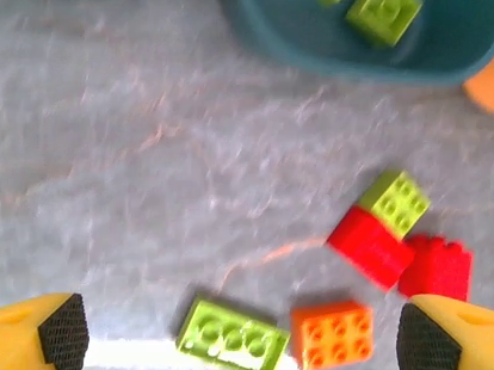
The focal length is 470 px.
If one sentence says the red lego at (359, 238) is not left of centre and another says the red lego at (359, 238) is not right of centre, which sentence is correct, the second or the first? The first
In a right-to-left scan of the image, is the small olive-green brick at (394, 198) met after or before the midpoint? Before
